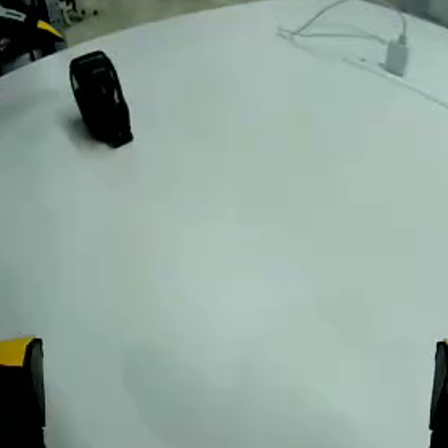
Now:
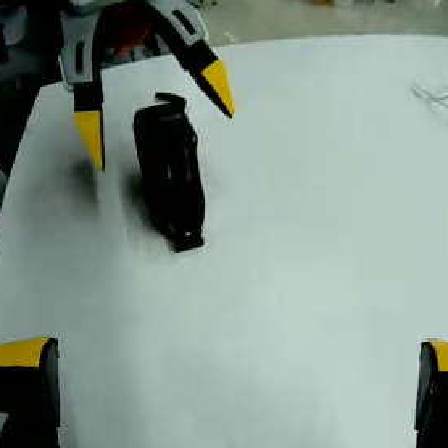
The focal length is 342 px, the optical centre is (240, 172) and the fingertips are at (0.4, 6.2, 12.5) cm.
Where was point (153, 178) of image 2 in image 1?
[91, 98]
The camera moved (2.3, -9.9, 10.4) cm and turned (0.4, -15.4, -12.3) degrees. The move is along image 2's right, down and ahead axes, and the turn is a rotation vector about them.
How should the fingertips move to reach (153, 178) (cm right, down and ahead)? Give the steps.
In image 1: (91, 98)
Lens distortion: too large to triangulate
Depth ≈ 25.9 cm
Right of the camera = (x − centre x) × depth / focal length = (153 − 240) × 25.9 / 342 = -6.6 cm
Down from the camera = (y − centre y) × depth / focal length = (178 − 172) × 25.9 / 342 = 0.5 cm
From the fingertips = (right, down, depth) − fingertips = (-6.6, 0.5, 25.9) − (0.4, 6.2, 12.5) = (-7.0, -5.7, 13.4) cm
Is that point where the fingertips would close? no
